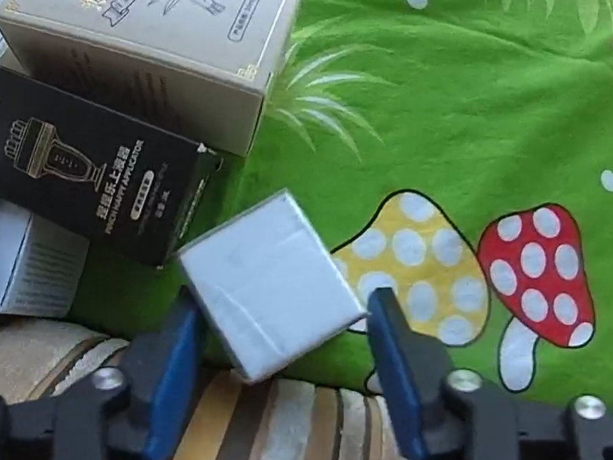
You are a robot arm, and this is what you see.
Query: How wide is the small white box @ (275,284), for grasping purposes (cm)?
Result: 3.5
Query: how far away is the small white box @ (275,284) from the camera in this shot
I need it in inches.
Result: 4.2
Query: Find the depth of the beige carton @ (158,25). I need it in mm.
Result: 119
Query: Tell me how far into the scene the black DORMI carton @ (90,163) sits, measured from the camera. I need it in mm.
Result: 117
